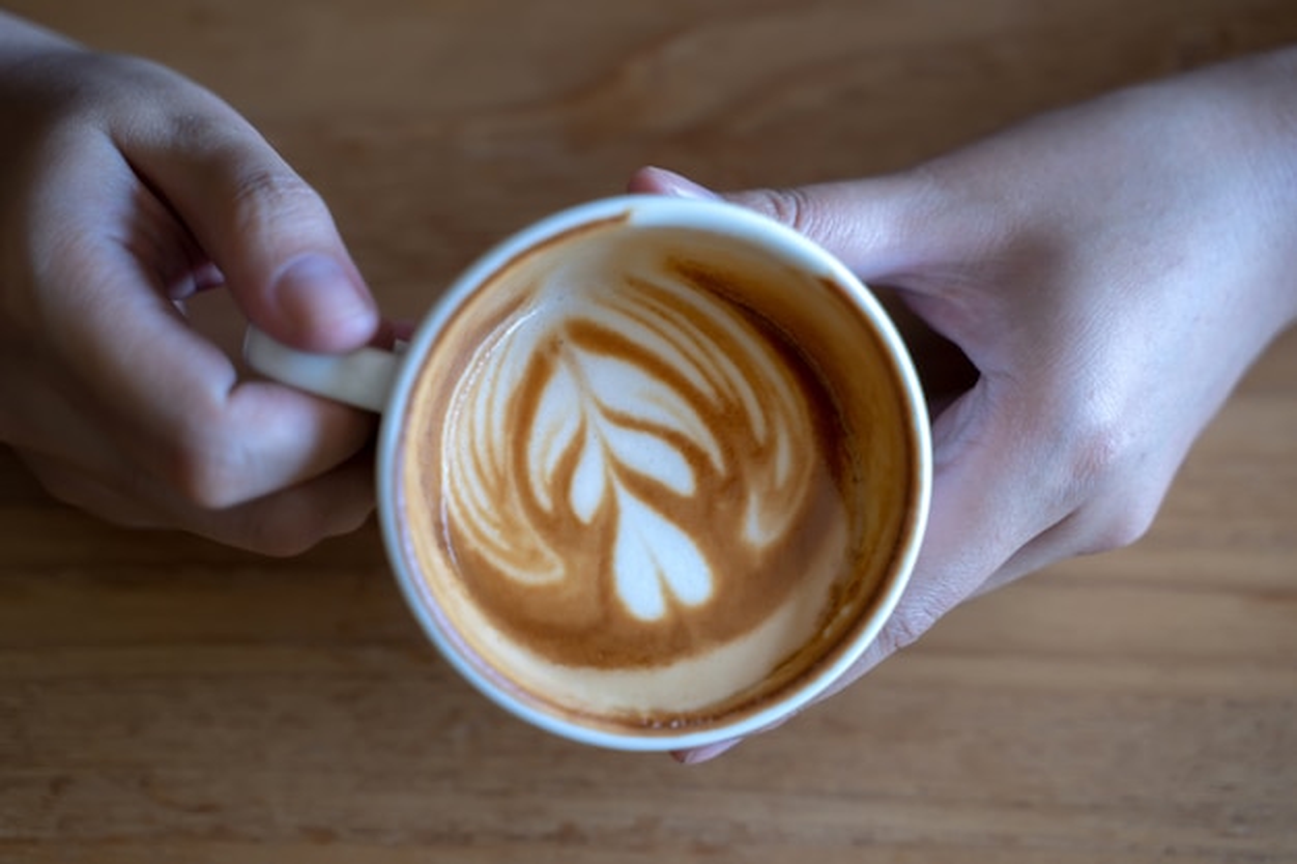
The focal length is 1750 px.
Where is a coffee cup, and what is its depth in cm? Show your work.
Position in the image: (643, 469)
Edge pixels: (251, 363), (916, 537)
Apparent size = √((916 - 251)² + (537 - 363)²) = 687 px
Physical size ≈ 12.2 cm
Distance = focal length · physical size / apparent size = 1750 · 12.2 / 687 = 31.1 cm
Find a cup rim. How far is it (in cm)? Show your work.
Position in the image: (688, 220)
Edge pixels: (643, 751), (664, 195)
Apparent size = √((664 - 643)² + (751 - 195)²) = 556 px
Physical size ≈ 8.7 cm
Distance = focal length · physical size / apparent size = 1750 · 8.7 / 556 = 27.4 cm
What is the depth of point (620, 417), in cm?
31.4
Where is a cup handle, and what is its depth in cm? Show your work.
Position in the image: (326, 371)
Edge pixels: (243, 351), (392, 384)
Apparent size = √((392 - 243)² + (384 - 351)²) = 153 px
Physical size ≈ 2.4 cm
Distance = focal length · physical size / apparent size = 1750 · 2.4 / 153 = 27.5 cm
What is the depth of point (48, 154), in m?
0.312
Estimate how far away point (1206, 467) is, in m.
0.360
